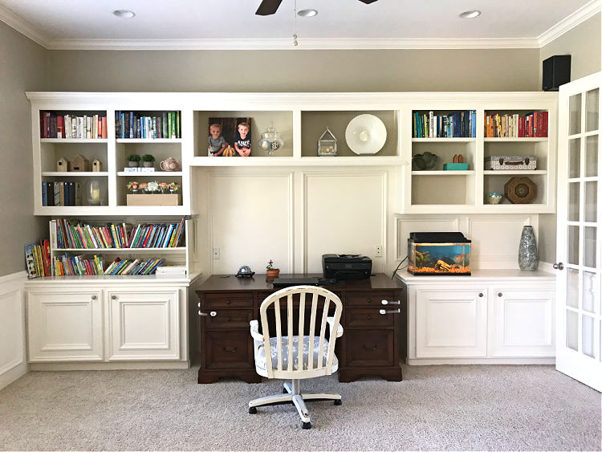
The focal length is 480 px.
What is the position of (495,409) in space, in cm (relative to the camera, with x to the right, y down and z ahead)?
(126, 119, 307)

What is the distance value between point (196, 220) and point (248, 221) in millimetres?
464

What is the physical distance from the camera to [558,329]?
376cm

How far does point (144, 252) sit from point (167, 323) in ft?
2.50

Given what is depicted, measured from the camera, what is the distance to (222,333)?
360 cm

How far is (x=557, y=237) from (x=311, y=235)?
1996mm

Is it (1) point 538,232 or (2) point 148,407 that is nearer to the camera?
(2) point 148,407

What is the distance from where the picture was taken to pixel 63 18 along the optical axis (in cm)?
365

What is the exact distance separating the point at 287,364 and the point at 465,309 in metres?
1.73

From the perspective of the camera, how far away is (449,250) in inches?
156

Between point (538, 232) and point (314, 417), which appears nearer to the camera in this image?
point (314, 417)

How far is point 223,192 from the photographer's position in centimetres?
425

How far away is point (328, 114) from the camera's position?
422 cm

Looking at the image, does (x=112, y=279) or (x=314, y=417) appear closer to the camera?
(x=314, y=417)

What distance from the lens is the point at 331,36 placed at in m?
4.09

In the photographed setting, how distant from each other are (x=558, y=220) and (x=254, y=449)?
285cm

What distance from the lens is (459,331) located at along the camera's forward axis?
12.8 feet

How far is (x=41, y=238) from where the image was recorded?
4.04 metres

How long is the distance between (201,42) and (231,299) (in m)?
2.26

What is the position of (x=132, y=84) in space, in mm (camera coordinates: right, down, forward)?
(-1485, -1248, 4195)

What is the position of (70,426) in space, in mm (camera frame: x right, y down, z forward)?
(-1404, 1221, 2891)
